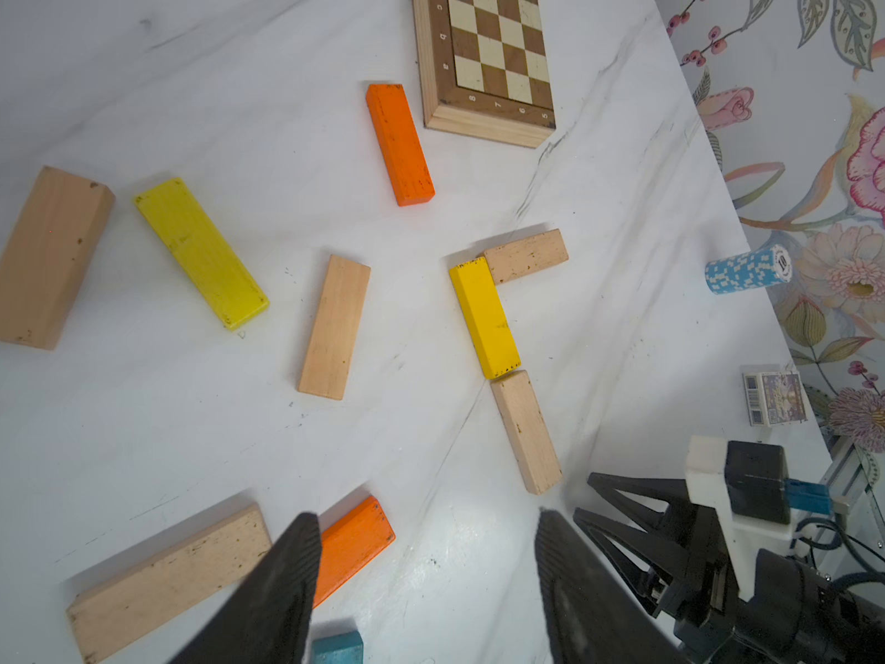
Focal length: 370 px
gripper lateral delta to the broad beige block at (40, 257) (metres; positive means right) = -0.20
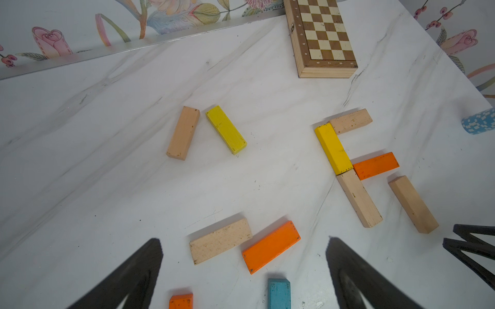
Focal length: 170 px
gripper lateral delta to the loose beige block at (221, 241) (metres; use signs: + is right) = -0.03
